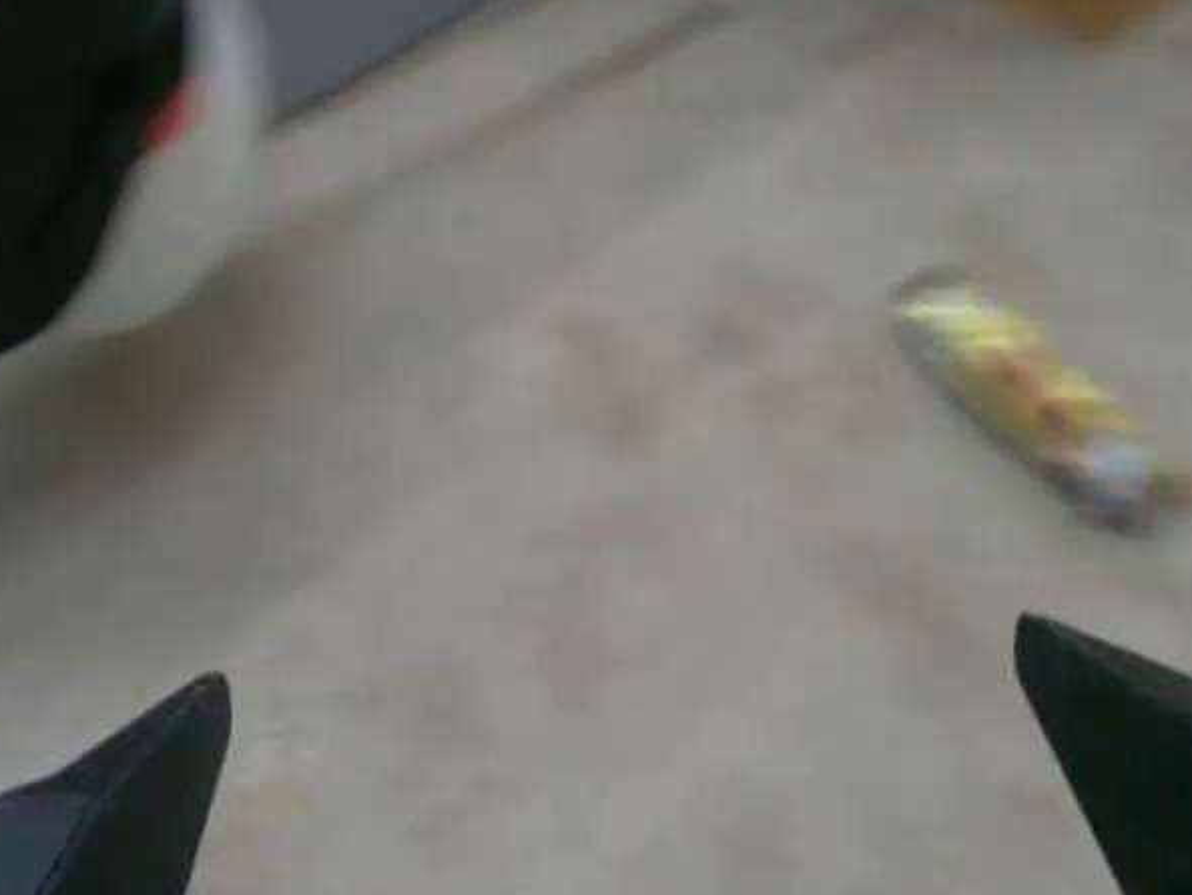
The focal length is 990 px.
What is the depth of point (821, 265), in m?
0.76
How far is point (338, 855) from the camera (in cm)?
49.0
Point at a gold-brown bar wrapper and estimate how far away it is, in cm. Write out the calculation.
Location: (1040, 394)
Edges: (999, 446), (1071, 366)
Apparent size = sqrt((1071 - 999)^2 + (446 - 366)^2) = 108 px
Real size: about 6.7 cm
Distance = focal length * real size / apparent size = 990 * 6.7 / 108 = 61.4 cm
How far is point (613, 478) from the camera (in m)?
0.64
